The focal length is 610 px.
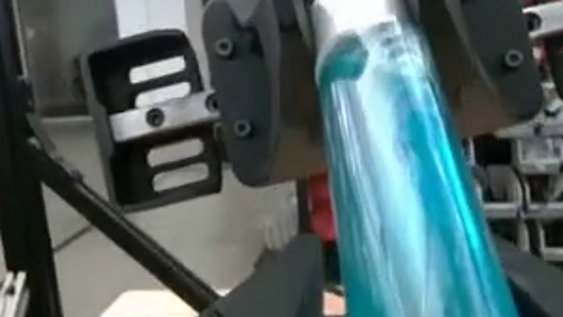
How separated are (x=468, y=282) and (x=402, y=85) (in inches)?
1.40

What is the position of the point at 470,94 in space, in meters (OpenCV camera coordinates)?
(0.047, -0.016, 0.148)

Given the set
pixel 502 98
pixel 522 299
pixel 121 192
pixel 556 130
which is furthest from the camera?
pixel 556 130

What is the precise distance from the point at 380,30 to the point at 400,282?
0.049m

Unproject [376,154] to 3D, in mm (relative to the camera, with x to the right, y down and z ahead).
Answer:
(14, -1, 89)

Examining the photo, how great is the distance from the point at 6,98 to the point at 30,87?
0.99 inches

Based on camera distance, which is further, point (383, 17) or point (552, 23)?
point (552, 23)

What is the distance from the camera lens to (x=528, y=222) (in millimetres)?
2128

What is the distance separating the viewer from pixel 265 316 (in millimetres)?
73

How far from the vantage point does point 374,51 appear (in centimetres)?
10.2

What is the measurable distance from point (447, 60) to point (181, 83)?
0.345 ft

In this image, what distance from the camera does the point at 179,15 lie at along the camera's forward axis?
4976 mm

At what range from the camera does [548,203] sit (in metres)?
2.085

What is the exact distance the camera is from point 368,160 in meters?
0.089

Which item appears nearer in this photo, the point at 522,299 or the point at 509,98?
the point at 522,299

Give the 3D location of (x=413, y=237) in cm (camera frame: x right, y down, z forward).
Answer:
(1.8, 1.0, 7.9)

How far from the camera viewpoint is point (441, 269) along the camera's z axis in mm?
76

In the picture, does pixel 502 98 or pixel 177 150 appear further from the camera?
pixel 177 150

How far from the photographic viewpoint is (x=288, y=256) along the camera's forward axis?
0.305 feet

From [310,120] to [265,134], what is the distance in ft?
0.112

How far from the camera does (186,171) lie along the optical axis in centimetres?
21.0

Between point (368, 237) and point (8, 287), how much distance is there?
23.86 inches

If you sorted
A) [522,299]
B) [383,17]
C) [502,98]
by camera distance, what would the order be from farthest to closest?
[502,98]
[383,17]
[522,299]
